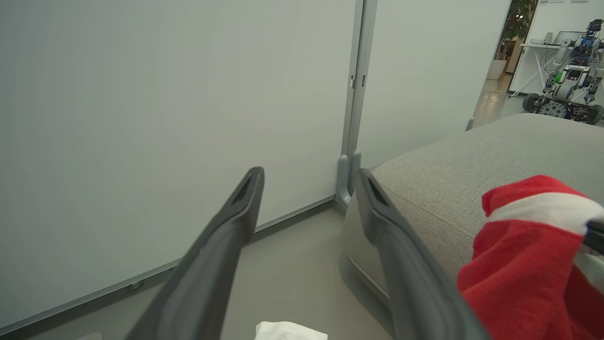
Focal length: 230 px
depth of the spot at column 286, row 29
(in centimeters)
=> 51.2 centimetres
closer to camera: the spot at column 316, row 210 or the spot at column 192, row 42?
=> the spot at column 192, row 42
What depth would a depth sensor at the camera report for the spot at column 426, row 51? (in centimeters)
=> 82.7 centimetres
